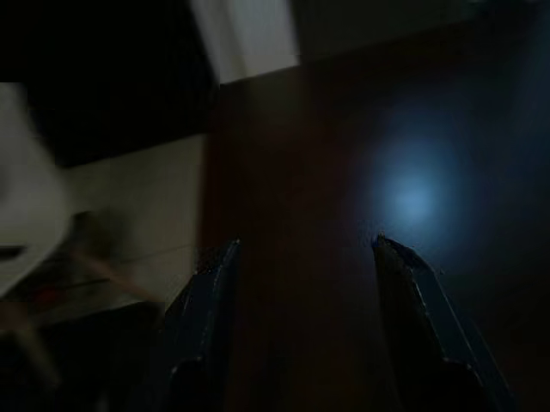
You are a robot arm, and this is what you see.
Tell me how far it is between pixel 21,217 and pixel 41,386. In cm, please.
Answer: around 42.6 cm
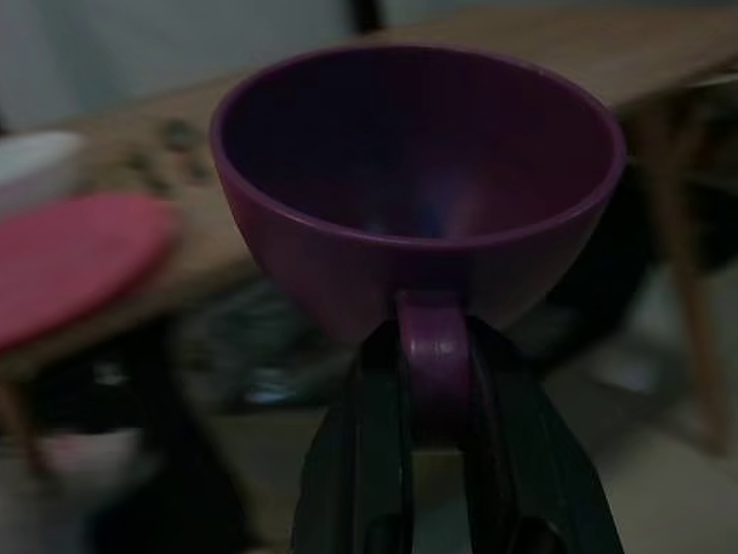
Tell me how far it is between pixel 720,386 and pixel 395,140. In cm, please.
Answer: around 90.1 cm
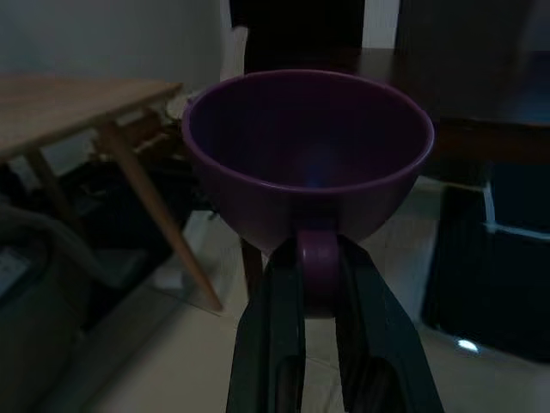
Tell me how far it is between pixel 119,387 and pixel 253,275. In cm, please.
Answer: around 44.0 cm
